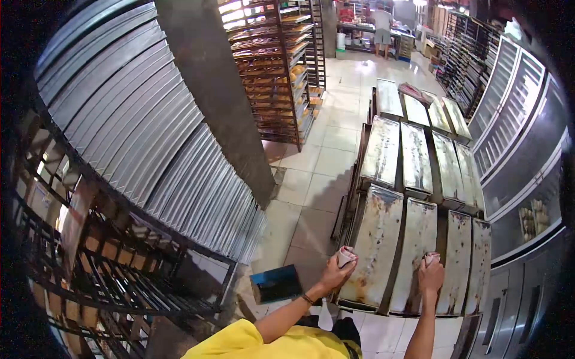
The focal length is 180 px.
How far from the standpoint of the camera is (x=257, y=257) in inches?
55.67

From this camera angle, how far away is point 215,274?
141.0cm

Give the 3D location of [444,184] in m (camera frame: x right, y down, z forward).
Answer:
(0.653, 0.002, 0.590)

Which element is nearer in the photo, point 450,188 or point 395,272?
point 395,272

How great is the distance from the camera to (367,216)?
22.44 inches

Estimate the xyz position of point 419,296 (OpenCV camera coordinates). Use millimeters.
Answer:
(403, 356, 395)

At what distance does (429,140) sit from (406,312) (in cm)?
79.0

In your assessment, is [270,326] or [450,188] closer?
[270,326]

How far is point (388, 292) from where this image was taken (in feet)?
1.454

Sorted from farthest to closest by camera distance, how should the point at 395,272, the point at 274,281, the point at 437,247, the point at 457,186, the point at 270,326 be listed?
the point at 274,281 → the point at 437,247 → the point at 457,186 → the point at 395,272 → the point at 270,326

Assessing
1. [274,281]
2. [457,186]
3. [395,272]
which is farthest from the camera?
[274,281]

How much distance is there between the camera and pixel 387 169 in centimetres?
66.3

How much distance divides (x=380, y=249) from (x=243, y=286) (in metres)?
1.227

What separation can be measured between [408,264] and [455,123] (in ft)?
3.057

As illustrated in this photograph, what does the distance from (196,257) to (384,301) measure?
1.649 m

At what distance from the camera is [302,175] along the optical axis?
194.3cm

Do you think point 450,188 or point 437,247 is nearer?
point 450,188

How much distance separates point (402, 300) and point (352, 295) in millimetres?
172

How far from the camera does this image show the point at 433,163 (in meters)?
0.688

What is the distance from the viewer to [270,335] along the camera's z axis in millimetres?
380

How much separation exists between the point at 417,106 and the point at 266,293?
5.681 ft

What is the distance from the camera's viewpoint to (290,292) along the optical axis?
141.3cm

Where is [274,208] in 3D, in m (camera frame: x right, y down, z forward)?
(-0.164, 0.237, 1.725)
